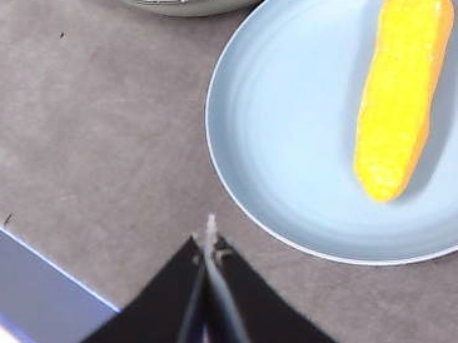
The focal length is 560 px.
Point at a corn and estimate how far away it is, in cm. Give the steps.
Pixel: (416, 19)
Opposite edges: (365, 83), (432, 98)
Span in the image = √((432 - 365)² + (98 - 83)²) = 69 px
Real span ≈ 3.6 cm
Distance from the camera = focal length × real span / span in the image = 560 × 3.6 / 69 = 29.2 cm
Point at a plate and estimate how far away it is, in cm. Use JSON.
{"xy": [290, 71], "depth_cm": 37.4}
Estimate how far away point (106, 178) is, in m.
0.393
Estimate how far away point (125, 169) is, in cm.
39.1
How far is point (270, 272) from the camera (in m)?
0.327
